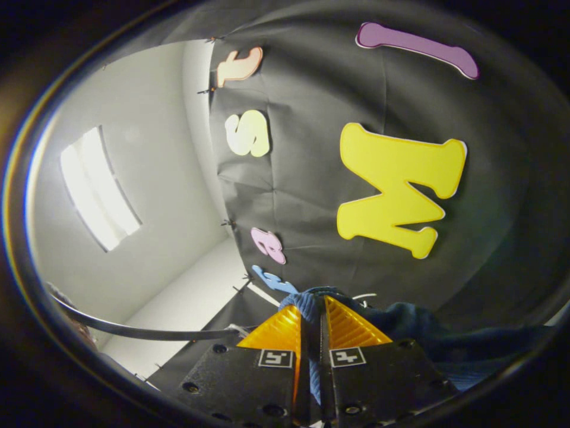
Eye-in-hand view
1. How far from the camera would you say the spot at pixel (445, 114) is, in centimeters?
22.2 centimeters.
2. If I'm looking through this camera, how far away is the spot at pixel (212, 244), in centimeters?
237.3 centimeters.
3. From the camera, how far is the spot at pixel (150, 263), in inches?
66.7 inches.
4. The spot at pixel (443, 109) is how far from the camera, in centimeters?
21.8 centimeters.
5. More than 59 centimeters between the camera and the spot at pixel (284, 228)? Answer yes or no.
Yes.
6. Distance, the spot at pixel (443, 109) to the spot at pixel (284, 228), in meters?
0.672 meters.
